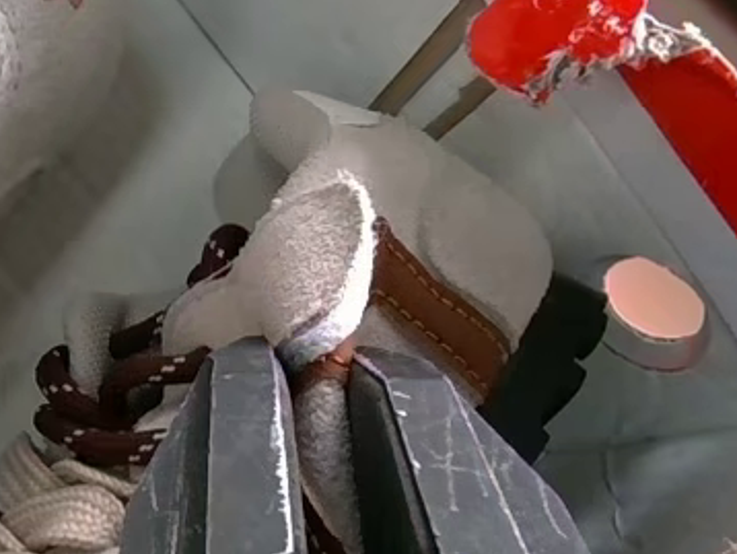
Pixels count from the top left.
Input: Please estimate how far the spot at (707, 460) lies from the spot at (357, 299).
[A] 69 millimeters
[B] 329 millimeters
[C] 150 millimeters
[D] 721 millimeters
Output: A
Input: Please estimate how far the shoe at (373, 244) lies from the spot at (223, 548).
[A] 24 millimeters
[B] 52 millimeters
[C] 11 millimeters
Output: B
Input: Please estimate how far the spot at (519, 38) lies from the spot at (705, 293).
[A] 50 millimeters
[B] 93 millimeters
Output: A
